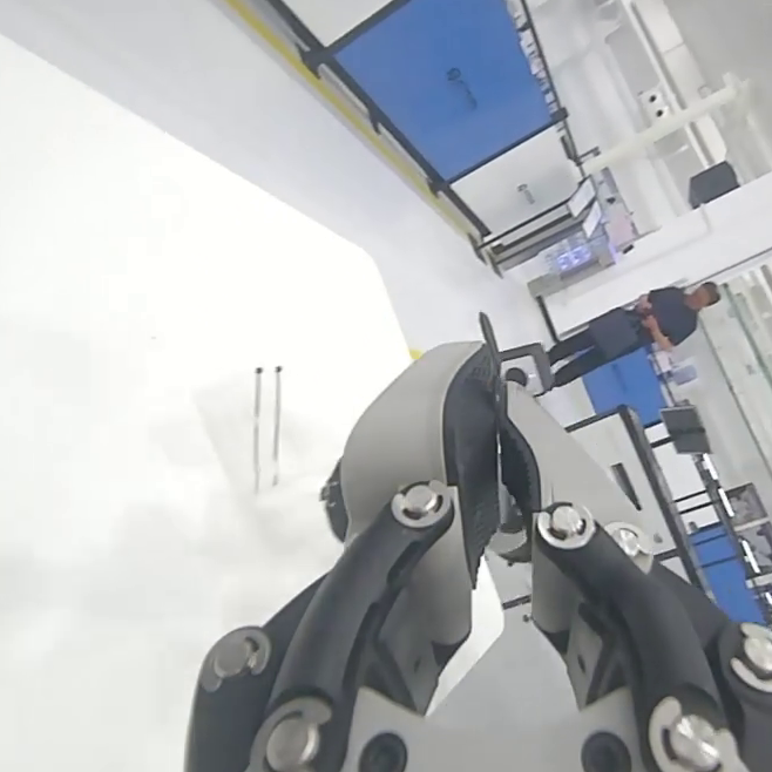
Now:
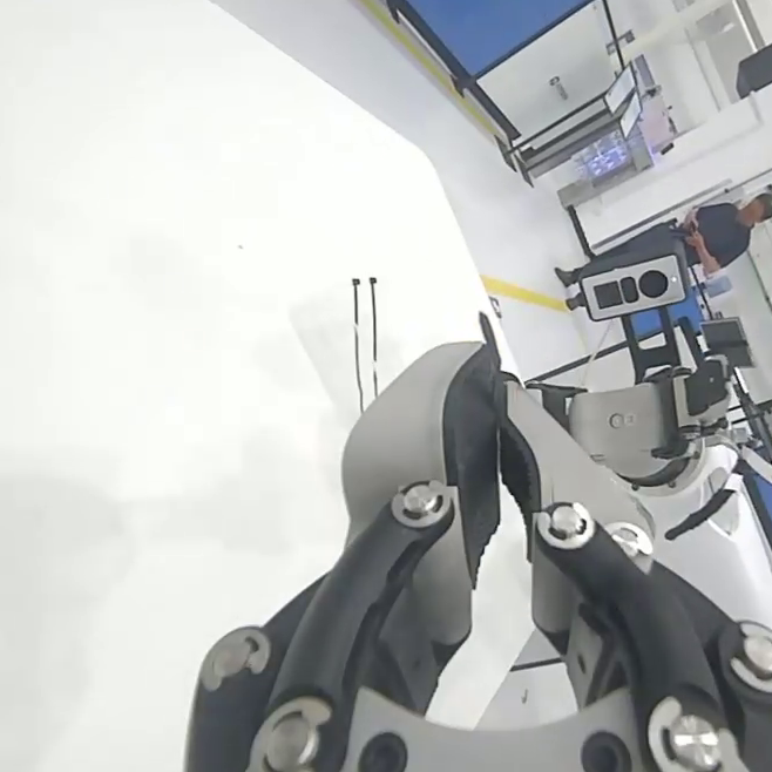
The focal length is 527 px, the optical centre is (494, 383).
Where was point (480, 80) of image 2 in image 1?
[453, 185]
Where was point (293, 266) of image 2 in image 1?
[212, 359]
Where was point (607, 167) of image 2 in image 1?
[573, 263]
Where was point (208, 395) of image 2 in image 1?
[101, 475]
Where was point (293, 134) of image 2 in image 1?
[231, 243]
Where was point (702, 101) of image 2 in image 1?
[662, 208]
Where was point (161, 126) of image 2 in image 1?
[98, 240]
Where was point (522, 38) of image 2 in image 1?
[492, 152]
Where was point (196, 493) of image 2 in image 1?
[73, 564]
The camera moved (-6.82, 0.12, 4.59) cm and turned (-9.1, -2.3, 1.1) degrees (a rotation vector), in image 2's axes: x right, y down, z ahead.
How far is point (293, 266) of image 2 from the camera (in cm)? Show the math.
In image 1: (212, 359)
Lens distortion: small
Without the rotation = (212, 359) rotated by (9.1, 2.3, -1.1) degrees = (232, 280)
Disparity in x = 232 - 293 = -61 px
Pixels from centre = 232 - 494 = -262 px
Depth = (focal length * move right - pixels from centre * move ahead) / disparity = (527 * (-6.82) - (-262) * 4.59) / (-61) = (-3594.14 - (-1202.58)) / (-61) = -2391.56 / (-61) = 39.2 cm
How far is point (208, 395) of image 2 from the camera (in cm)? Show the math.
In image 1: (101, 475)
Lens distortion: small
Without the rotation = (101, 475) rotated by (9.1, 2.3, -1.1) degrees = (140, 396)
Disparity in x = 140 - 208 = -68 px
Pixels from centre = 140 - 494 = -354 px
Depth = (focal length * move right - pixels from centre * move ahead) / disparity = (527 * (-6.82) - (-354) * 4.59) / (-68) = (-3594.14 - (-1624.86)) / (-68) = -1969.28 / (-68) = 29.0 cm
